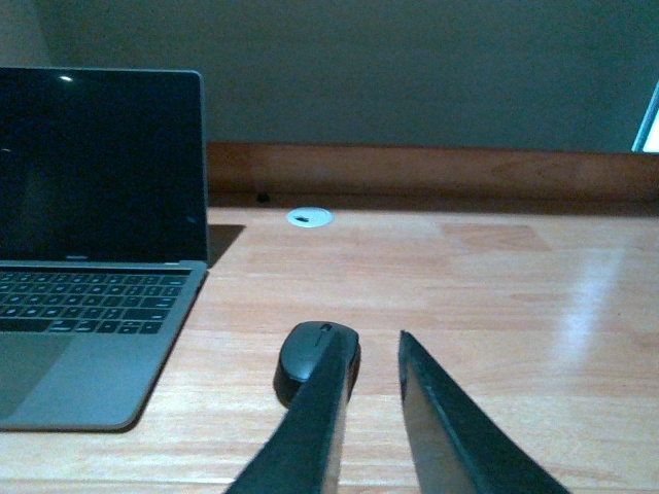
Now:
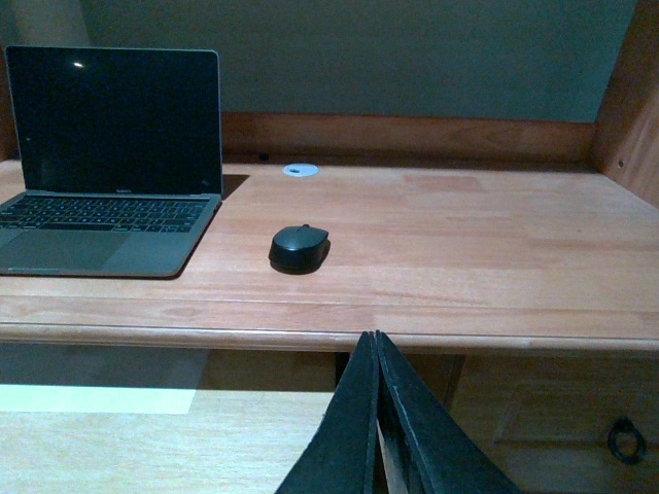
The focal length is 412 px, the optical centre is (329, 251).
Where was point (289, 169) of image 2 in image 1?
[295, 216]
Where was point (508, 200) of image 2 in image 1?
[582, 263]
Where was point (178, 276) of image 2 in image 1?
[134, 426]
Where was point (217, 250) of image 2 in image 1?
[198, 365]
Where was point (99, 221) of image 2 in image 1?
[32, 314]
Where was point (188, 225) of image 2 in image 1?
[158, 320]
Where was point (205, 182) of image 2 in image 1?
[186, 243]
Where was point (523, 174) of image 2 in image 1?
[587, 221]
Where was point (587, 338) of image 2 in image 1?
out of view
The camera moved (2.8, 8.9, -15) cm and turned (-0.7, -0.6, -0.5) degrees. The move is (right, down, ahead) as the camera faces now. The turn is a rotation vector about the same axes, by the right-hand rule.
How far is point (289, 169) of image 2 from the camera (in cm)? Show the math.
In image 1: (295, 216)
Lens distortion: small
Without the rotation = (295, 216) rotated by (0.7, 0.6, 0.5) degrees = (300, 211)
Disparity in y = 211 - 169 = 42 px
Pixels from centre = 211 - 251 = -40 px
Depth = (focal length * move down - pixels from centre * move ahead) / disparity = (412 * 8.9 - (-40) * (-15)) / 42 = (3666.8 - 600) / 42 = 3066.8 / 42 = 73.0 cm
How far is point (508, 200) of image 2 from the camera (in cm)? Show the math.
In image 1: (582, 263)
Lens distortion: small
Without the rotation = (582, 263) rotated by (0.7, 0.6, 0.5) degrees = (588, 260)
Disparity in x = 588 - 508 = 80 px
Pixels from centre = 588 - 329 = 259 px
Depth = (focal length * move right - pixels from centre * move ahead) / disparity = (412 * 2.8 - 259 * (-15)) / 80 = (1153.6 - (-3885)) / 80 = 5038.6 / 80 = 63.0 cm
